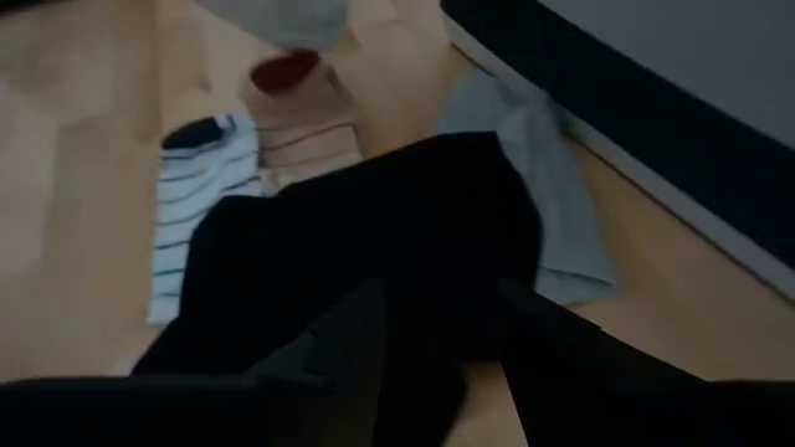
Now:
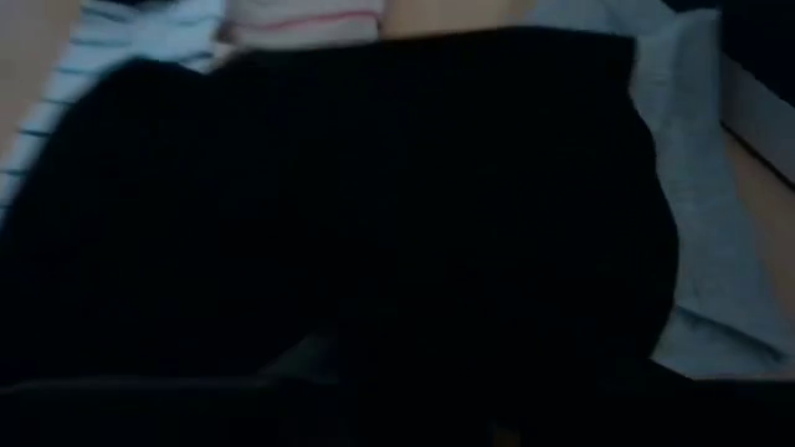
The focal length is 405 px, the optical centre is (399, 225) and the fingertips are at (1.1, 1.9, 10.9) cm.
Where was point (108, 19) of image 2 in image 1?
[179, 159]
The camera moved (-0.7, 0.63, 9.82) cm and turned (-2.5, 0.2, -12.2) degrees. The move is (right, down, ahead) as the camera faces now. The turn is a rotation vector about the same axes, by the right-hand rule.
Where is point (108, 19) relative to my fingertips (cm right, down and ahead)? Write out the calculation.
In image 1: (179, 159)
Lens distortion: small
Without the rotation = (179, 159) rotated by (2.5, -0.2, 12.2) degrees = (196, 95)
Parallax in x = 196 − 108 = 88 px
Pixels from centre = 196 − 399 = -203 px
Depth = (focal length × move right − pixels from centre × move ahead) ÷ parallax = (405 × (-0.7) − (-203) × 9.82) ÷ 88 = (-283.5 − (-1993.46)) ÷ 88 = 1709.96 ÷ 88 = 19.4 cm
Right of the camera ≈ -14.2 cm
Down from the camera ≈ -10.0 cm
Offset = (right, down, depth) − fingertips = (-14.2, -10.0, 19.4) − (1.1, 1.9, 10.9) = (-15.3, -11.9, 8.5) cm
If I closed now, would that point be between the fingertips? no
